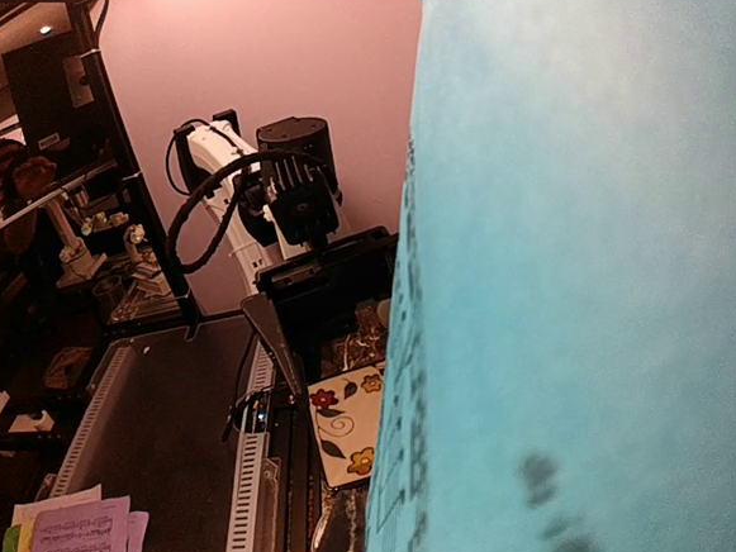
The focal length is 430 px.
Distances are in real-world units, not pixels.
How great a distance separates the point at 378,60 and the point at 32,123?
2.305ft

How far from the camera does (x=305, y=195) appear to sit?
24.2cm

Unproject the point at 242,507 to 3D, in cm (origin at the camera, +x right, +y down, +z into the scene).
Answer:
(-16.9, 31.2, 51.3)

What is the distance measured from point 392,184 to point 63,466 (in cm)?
82.0

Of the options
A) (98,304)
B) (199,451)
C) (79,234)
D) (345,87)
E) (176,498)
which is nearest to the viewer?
(176,498)

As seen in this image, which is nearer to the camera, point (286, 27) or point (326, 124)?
point (326, 124)

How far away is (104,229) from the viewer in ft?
3.91

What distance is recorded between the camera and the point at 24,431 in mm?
677

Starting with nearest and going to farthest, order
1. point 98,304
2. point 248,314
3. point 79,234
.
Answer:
point 248,314 < point 98,304 < point 79,234

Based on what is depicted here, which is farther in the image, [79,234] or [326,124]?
[79,234]

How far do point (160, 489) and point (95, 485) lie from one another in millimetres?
139

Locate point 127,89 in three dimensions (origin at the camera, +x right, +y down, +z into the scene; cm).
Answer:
(-43.7, -34.4, 65.9)

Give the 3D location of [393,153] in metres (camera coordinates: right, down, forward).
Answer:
(0.047, -0.226, 0.782)

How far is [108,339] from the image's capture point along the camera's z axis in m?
0.93

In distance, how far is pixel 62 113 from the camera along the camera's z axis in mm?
722

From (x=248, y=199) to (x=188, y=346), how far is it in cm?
56.9

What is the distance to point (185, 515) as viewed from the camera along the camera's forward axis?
0.51 meters

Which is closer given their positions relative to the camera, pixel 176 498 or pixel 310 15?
pixel 176 498

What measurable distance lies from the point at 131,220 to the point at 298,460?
963 millimetres

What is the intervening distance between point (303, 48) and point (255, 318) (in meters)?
0.57

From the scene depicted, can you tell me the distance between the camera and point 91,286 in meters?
1.19

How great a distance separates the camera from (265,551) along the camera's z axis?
45.3 cm

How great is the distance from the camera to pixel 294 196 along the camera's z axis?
9.42 inches
